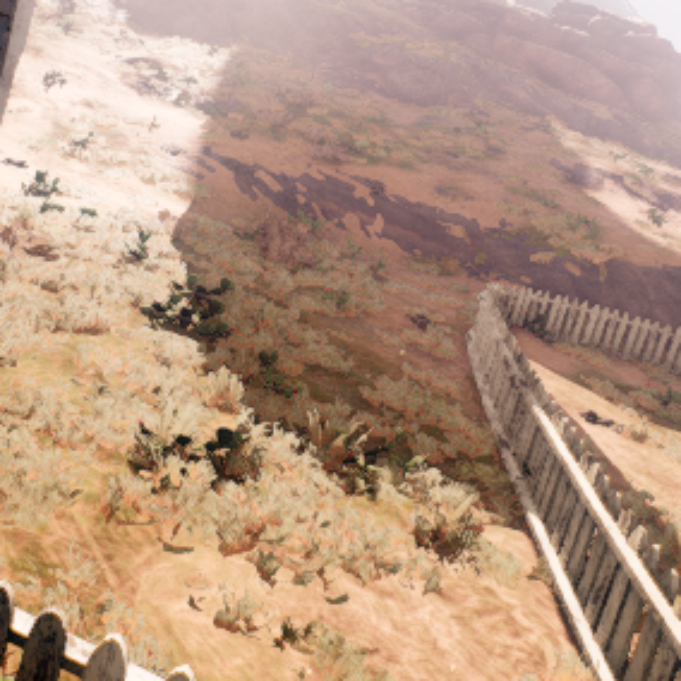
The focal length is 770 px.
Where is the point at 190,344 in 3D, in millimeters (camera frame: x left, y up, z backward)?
(1800, 5, -9236)

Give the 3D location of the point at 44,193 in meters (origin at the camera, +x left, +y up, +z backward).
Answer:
(5.87, 2.91, -14.53)

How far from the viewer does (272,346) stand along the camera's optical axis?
10.0 m

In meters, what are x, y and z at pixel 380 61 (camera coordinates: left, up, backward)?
(-2.04, 14.15, -37.11)

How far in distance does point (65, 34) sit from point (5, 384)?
28.7m

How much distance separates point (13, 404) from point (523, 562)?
4.57 meters

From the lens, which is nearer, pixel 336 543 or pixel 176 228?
pixel 336 543

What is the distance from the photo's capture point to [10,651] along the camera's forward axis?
4.43 m

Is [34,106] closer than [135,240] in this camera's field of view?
No

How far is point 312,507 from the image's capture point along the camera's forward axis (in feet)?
21.6

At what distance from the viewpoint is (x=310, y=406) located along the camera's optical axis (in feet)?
28.8

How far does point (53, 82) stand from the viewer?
23205mm

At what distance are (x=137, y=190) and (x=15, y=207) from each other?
5523 mm

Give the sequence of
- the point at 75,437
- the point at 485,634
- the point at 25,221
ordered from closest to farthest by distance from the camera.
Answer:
the point at 485,634 → the point at 75,437 → the point at 25,221

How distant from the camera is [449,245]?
2156cm

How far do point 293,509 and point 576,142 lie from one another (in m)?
30.9

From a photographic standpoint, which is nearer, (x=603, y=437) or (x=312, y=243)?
(x=603, y=437)

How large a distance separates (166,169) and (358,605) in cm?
1653

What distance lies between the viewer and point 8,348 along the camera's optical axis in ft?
25.0

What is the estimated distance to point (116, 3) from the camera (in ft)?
122

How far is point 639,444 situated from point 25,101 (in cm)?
1889

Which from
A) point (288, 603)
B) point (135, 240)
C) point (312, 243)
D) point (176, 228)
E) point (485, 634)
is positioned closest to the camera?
point (288, 603)

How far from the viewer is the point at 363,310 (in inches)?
555
